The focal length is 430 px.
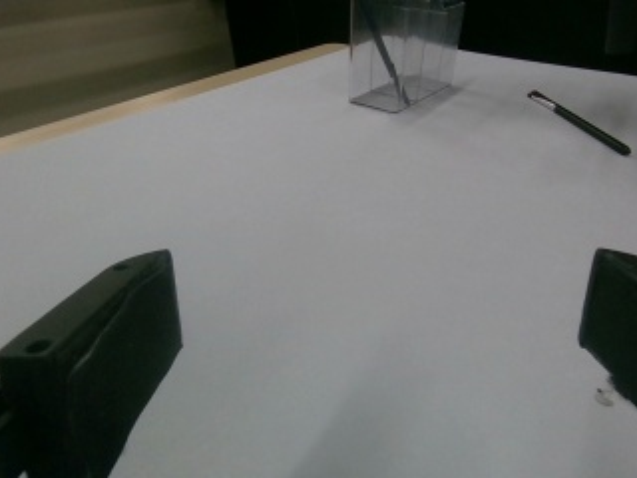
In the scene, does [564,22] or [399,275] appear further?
[564,22]

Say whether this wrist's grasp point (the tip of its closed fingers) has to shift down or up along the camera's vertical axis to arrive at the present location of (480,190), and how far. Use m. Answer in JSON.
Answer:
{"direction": "up", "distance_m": 0.042}

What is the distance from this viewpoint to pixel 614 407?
0.534 feet

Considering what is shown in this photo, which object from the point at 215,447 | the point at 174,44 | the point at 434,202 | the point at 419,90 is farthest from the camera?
the point at 174,44

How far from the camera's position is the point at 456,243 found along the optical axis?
0.248 meters

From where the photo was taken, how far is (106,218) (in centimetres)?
27.4

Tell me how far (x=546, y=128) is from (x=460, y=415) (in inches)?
12.64

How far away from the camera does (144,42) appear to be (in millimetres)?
1542

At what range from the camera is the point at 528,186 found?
0.992 ft

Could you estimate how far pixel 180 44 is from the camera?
1652mm

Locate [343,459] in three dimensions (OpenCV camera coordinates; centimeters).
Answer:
(0.9, 7.6, 14.9)

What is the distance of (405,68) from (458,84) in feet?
0.413

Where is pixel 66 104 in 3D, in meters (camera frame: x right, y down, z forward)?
(-0.818, -0.437, 1.428)

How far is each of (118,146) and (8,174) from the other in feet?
0.255

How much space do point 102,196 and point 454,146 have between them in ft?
0.887

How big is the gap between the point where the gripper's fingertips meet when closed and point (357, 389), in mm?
78

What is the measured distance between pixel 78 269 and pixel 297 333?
0.413 ft

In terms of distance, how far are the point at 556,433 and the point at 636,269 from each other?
10.6 cm

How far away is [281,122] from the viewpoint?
0.402 metres

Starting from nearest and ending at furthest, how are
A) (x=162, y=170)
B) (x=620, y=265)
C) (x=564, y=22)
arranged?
(x=620, y=265) → (x=162, y=170) → (x=564, y=22)

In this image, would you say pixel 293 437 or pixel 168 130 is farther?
pixel 168 130

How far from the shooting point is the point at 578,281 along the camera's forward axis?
22.0 centimetres

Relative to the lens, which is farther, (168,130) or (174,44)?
(174,44)

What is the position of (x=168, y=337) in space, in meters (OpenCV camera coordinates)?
(-0.029, 0.019, 0.084)

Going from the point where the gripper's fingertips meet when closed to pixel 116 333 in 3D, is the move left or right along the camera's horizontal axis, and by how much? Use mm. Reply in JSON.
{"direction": "left", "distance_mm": 46}

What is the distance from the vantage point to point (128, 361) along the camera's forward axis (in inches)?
2.83

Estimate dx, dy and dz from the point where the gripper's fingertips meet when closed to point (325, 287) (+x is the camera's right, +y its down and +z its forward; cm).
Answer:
(-1.0, 1.7, 10.7)
